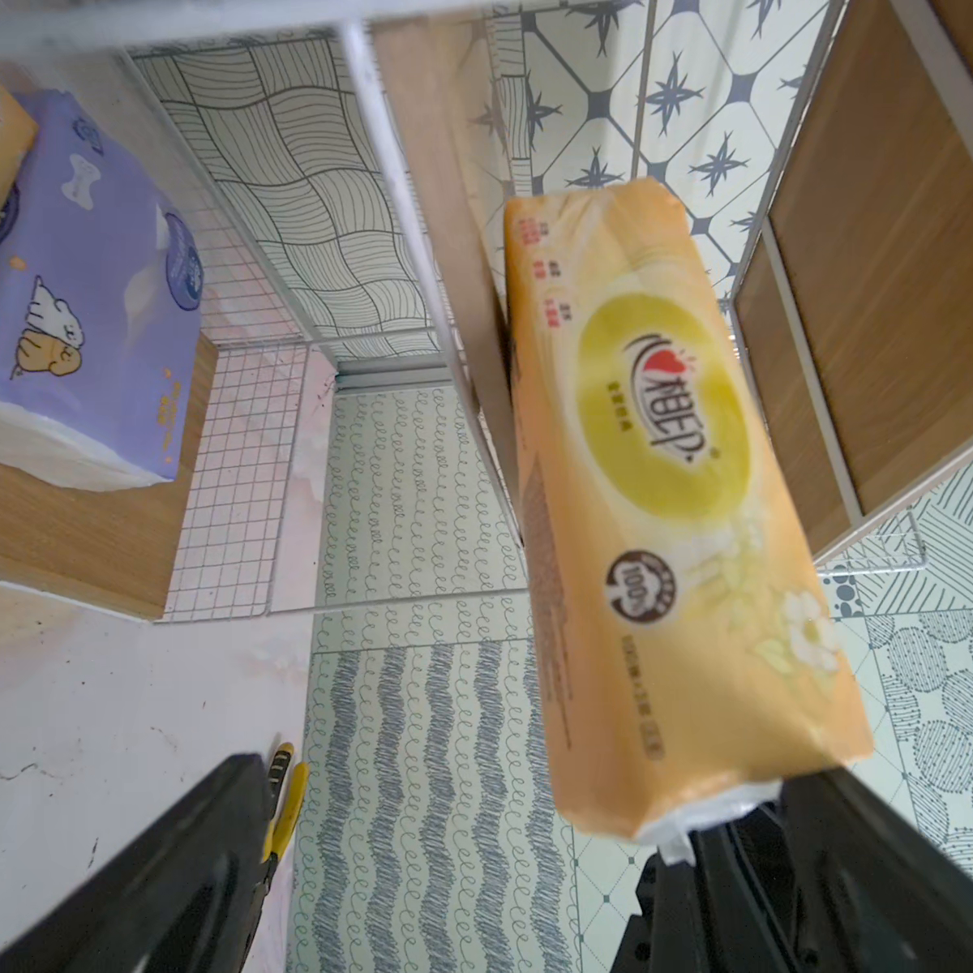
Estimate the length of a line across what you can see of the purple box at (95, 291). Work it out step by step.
Physical size: about 13.7 cm
Endpoints: (4, 465), (153, 183)
Apparent size = sqrt((153 - 4)^2 + (465 - 183)^2) = 319 px
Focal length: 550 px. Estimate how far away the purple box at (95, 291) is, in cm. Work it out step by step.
Depth = focal length * physical size / apparent size = 550 * 13.7 / 319 = 23.6 cm
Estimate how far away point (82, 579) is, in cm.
28.5
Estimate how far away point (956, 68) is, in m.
0.18
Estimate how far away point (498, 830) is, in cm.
56.6
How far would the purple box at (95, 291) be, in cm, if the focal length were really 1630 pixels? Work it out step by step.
Depth = focal length * physical size / apparent size = 1630 * 13.7 / 319 = 70.0 cm
